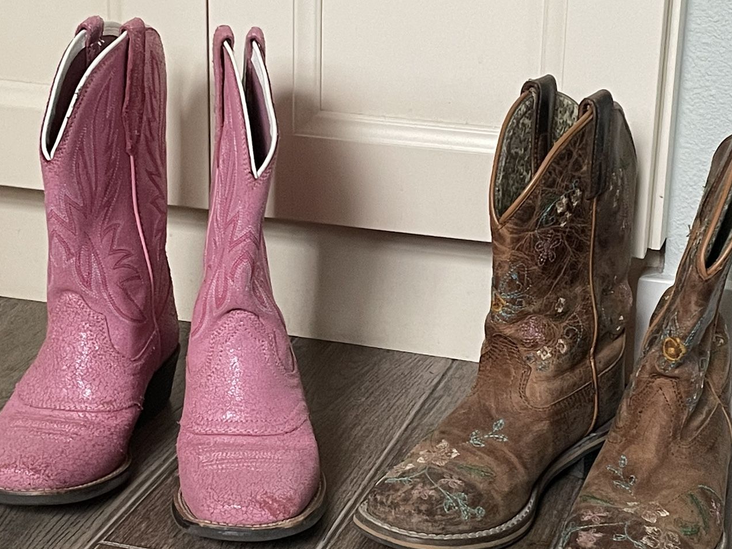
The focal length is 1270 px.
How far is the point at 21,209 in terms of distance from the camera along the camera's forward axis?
1.60 meters

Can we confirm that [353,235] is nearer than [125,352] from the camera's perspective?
No

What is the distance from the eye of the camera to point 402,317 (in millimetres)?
1499

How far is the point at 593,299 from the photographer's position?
1.19m

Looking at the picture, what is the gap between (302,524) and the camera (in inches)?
42.6

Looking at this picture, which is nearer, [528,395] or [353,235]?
[528,395]

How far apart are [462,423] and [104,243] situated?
38 cm

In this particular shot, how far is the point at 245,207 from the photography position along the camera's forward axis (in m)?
1.12

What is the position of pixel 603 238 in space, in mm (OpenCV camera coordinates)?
(222, -33, 1187)

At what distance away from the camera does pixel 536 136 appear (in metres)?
1.17

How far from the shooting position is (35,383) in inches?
47.3

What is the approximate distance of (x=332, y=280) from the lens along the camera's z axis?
151 cm

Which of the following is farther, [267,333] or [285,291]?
[285,291]

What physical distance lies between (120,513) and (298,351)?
40 centimetres

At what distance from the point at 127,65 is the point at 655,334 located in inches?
21.6

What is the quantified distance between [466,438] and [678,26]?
465 mm

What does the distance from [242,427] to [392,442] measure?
8.5 inches

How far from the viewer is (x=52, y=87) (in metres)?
1.13

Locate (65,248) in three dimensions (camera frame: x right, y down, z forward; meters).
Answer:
(-0.28, -0.02, 1.17)

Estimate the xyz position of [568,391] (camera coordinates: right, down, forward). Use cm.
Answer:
(19, 11, 119)

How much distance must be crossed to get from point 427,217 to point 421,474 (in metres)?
0.38
